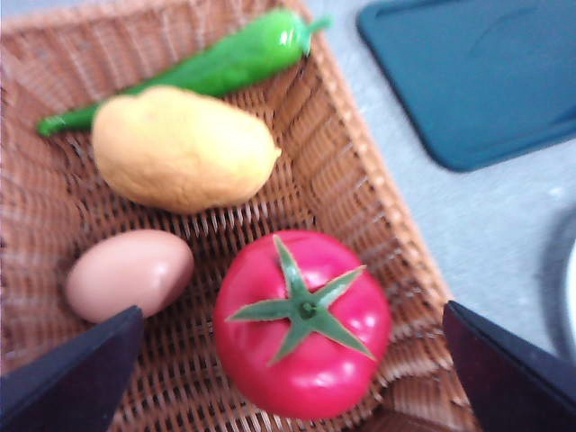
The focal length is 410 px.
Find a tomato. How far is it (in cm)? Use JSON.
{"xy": [302, 323], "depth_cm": 16.1}
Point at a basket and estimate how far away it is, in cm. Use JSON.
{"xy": [67, 58], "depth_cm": 24.8}
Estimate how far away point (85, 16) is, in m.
0.238
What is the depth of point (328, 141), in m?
0.238
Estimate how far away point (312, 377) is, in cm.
15.5
